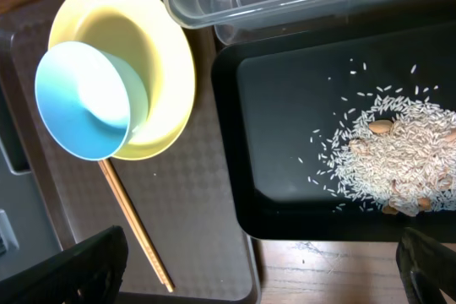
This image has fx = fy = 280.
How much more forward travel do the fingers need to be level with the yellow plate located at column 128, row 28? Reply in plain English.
Depth-wise, along the approach, the yellow plate located at column 128, row 28 lies in front of the fingers by 24.6 centimetres.
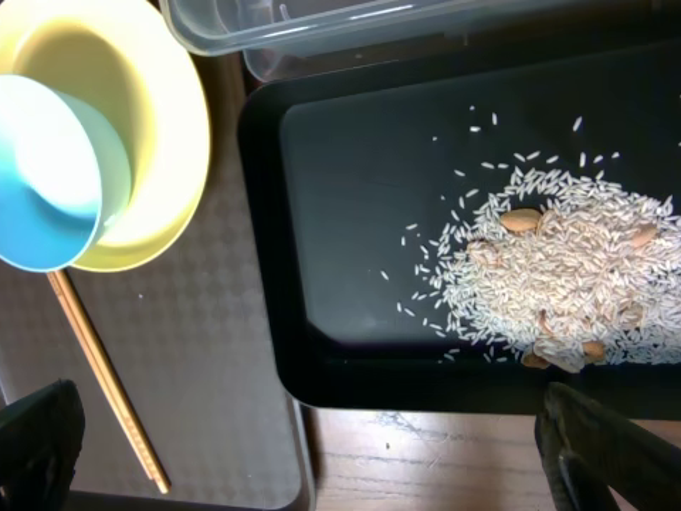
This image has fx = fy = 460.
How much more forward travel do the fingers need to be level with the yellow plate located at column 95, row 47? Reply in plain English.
Depth-wise, along the approach, the yellow plate located at column 95, row 47 lies in front of the fingers by 25.0 centimetres.
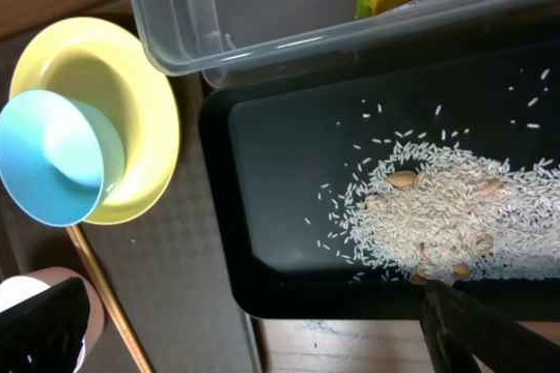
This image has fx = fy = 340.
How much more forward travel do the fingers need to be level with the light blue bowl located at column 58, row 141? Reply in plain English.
Depth-wise, along the approach, the light blue bowl located at column 58, row 141 lies in front of the fingers by 25.3 centimetres.
